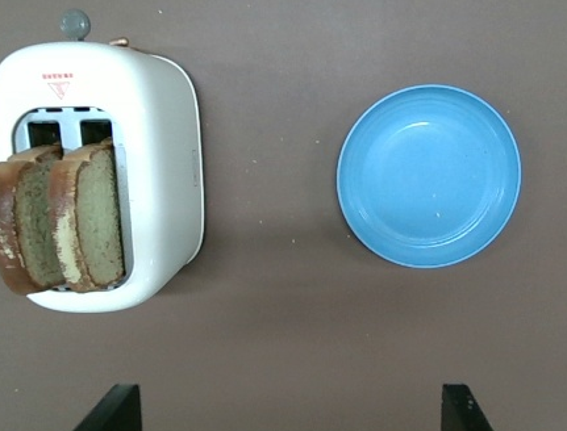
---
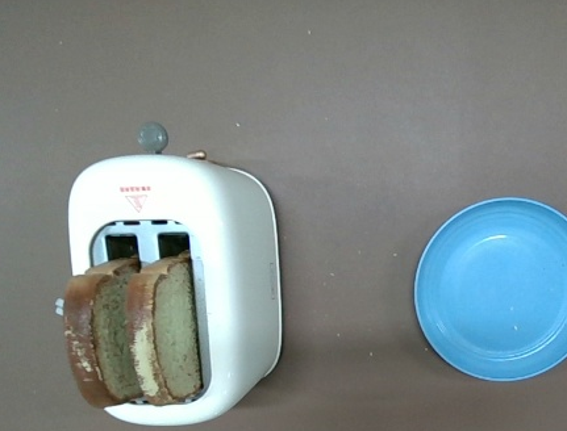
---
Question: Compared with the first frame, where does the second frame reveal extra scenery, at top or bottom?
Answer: top

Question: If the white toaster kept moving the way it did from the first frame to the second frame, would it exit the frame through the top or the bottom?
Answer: the bottom

